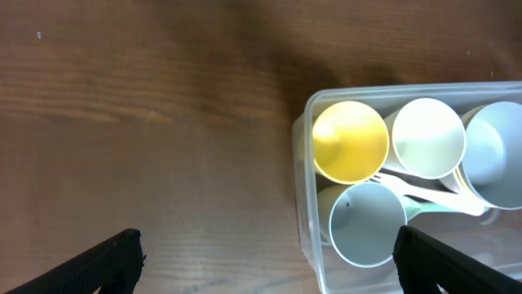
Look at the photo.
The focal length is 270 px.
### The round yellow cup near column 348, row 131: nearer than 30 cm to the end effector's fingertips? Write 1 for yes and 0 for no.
1

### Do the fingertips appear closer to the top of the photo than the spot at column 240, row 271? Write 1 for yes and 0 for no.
1

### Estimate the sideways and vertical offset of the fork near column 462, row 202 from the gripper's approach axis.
right: 25.3 cm / down: 13.7 cm

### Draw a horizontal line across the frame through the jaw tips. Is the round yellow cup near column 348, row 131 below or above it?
above

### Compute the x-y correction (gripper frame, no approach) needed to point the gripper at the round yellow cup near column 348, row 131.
right: 9.2 cm / down: 3.9 cm

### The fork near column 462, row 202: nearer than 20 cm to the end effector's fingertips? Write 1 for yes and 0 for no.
0

